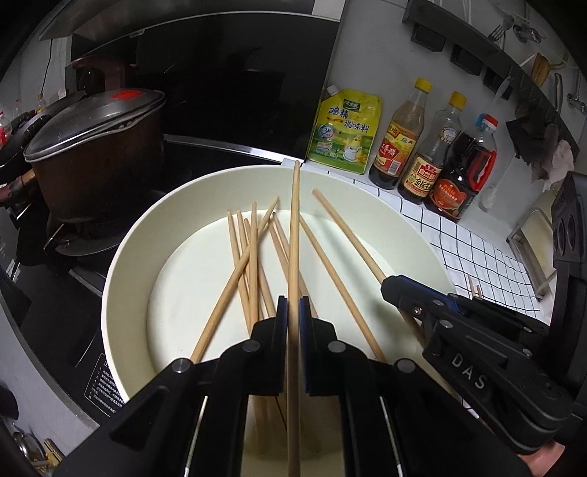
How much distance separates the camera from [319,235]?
0.860 feet

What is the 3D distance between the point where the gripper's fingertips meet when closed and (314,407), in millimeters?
90

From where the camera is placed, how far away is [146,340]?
14.3cm

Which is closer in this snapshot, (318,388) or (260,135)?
(318,388)

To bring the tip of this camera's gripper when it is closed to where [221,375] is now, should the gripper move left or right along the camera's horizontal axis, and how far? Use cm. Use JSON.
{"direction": "left", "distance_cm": 2.2}

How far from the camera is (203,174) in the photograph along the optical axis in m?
0.360

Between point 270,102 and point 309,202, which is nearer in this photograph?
point 309,202

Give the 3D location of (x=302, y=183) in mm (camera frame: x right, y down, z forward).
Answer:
(11, -74, 256)

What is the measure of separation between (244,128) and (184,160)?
13.5 centimetres

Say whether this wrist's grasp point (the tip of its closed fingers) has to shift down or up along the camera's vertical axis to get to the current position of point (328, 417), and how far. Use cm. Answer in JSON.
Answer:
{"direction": "down", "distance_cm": 9.6}

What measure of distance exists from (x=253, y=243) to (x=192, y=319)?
0.095 meters

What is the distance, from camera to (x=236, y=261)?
0.212 m

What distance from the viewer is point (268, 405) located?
0.436 feet

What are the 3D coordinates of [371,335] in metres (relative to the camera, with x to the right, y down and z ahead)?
(0.071, 0.081, 0.183)

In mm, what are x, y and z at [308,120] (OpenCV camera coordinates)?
(28, -229, 362)

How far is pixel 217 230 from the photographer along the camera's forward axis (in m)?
0.235

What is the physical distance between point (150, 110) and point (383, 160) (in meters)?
0.396

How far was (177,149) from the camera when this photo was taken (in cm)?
40.9

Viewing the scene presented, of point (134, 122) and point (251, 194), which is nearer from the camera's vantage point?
point (134, 122)

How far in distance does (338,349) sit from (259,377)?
0.030 meters

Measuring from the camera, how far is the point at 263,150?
0.422m

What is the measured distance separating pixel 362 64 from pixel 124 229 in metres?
0.483

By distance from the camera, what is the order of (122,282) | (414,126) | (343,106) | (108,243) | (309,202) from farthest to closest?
(343,106), (414,126), (309,202), (108,243), (122,282)

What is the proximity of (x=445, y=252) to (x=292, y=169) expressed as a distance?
30.3 centimetres

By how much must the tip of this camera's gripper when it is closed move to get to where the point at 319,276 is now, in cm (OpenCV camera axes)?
(2.7, -0.5, 9.3)

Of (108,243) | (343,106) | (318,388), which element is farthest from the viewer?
(343,106)

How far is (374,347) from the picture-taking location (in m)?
0.176
